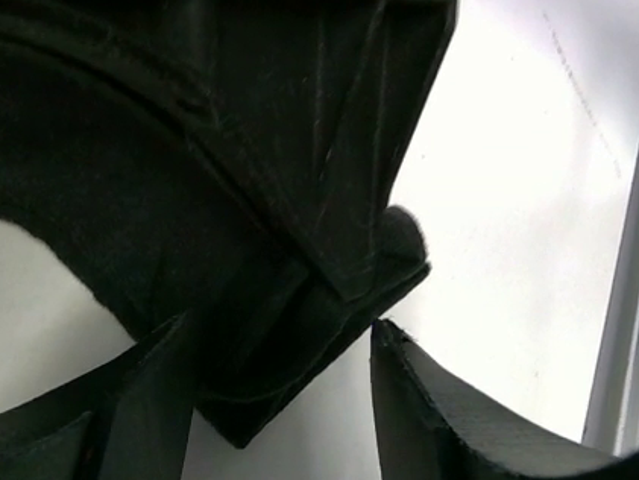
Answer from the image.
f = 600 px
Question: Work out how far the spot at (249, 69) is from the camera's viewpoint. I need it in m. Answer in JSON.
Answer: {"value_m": 0.108}

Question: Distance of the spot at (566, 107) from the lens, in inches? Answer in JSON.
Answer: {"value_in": 12.2}

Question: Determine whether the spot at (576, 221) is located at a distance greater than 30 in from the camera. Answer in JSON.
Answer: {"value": false}

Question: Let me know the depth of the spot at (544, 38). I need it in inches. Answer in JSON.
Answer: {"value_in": 12.7}

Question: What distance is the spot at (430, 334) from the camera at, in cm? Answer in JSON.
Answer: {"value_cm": 21.1}

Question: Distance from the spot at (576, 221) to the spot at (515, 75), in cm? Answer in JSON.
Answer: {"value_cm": 7.8}

